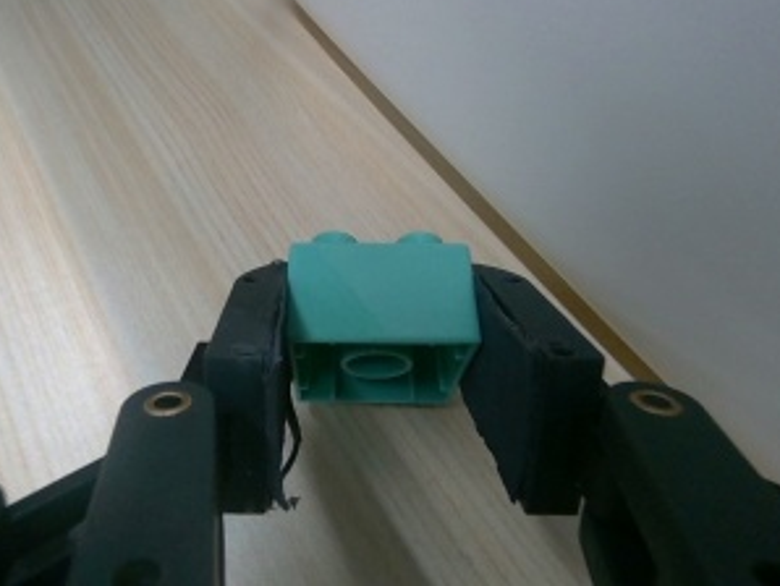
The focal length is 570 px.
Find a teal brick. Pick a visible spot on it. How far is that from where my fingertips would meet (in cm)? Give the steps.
Where the fingertips would meet: pixel (371, 304), depth ≈ 11.2 cm
Teal brick: pixel (380, 317), depth ≈ 8.1 cm
Forward = object depth − fingertip depth = 8.1 − 11.2 = -3.1 cm
Right of the fingertips ≈ -0.1 cm
Down from the fingertips ≈ 0.0 cm
Distance = √(forward² + right² + down²) = √((-3.1)² + (-0.1)² + 0.0²) = 3.1 cm
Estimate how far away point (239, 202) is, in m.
0.151
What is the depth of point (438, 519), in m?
0.109
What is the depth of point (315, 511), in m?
0.111
